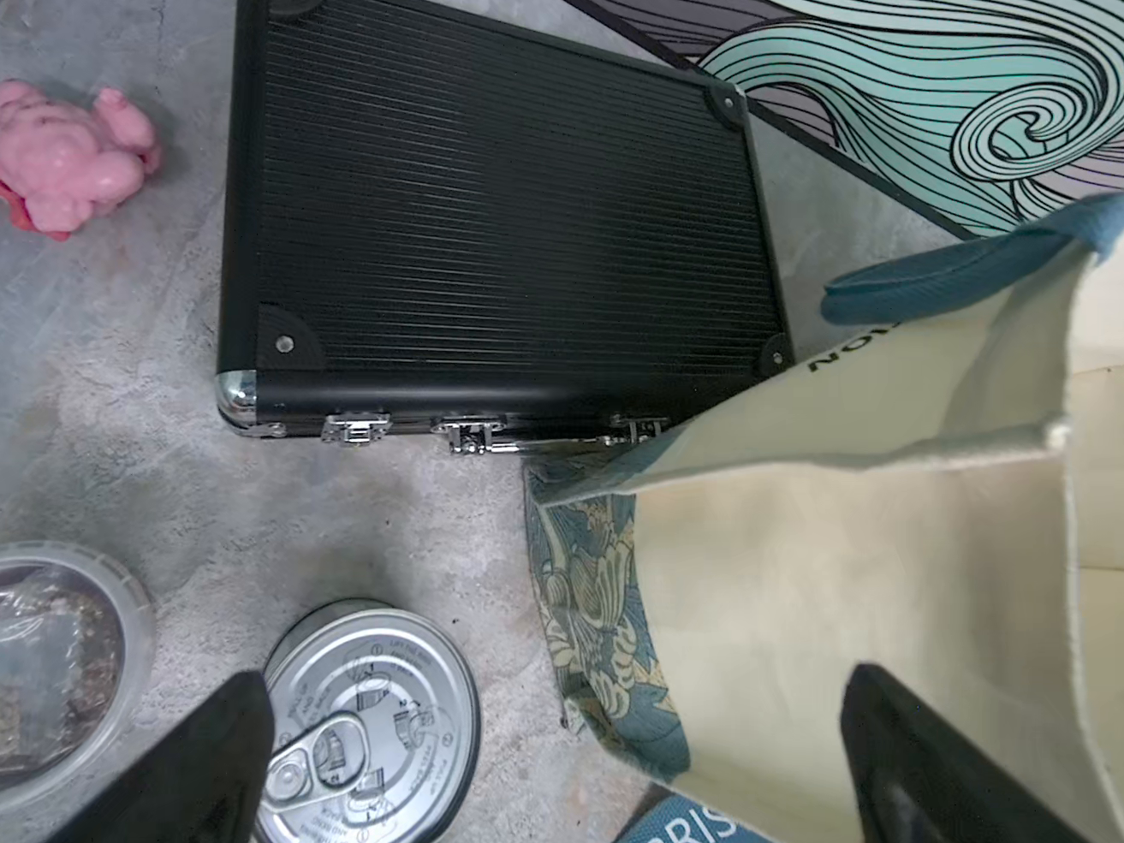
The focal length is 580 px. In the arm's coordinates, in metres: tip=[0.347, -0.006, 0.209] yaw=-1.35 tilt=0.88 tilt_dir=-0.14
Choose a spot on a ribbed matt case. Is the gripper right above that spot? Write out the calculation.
Ribbed matt case: at (500, 217)
Spot straight below the gripper: (419, 628)
Error right in the image ≈ 0.028 m
Error up in the image ≈ 0.167 m
Image right, in the arm's axes = (cos(yaw), sin(yaw)) = (cos(-1.35), sin(-1.35)) = (0.219, -0.976)
Image up, in the arm's axes = (-sin(yaw), cos(yaw)) = (0.976, 0.219)
Move = error right × image right + error up × image up = 0.028 × (0.219, -0.976) + 0.167 × (0.976, 0.219) = (0.169, 0.009) m
Goal = tip + move = (0.347, -0.006) + (0.169, 0.009) = (0.516, 0.003) m
Length of the move = √(0.169² + 0.009²) = 0.169 m
Lined up (within 0.02 m)? 0.169 ≥ 0.02, so no
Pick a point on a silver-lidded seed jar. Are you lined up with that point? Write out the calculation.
Silver-lidded seed jar: at (384, 717)
Spot straight below the gripper: (419, 628)
Error right in the image ≈ -0.010 m
Error up in the image ≈ -0.025 m
Image right, in the arm's axes = (cos(yaw), sin(yaw)) = (cos(-1.35), sin(-1.35)) = (0.219, -0.976)
Image up, in the arm's axes = (-sin(yaw), cos(yaw)) = (0.976, 0.219)
Move = error right × image right + error up × image up = -0.010 × (0.219, -0.976) + (-0.025) × (0.976, 0.219) = (-0.027, 0.004) m
Goal = tip + move = (0.347, -0.006) + (-0.027, 0.004) = (0.320, -0.002) m
Length of the move = √((-0.027)² + 0.004²) = 0.027 m
Lined up (within 0.02 m)? 0.027 ≥ 0.02, so no
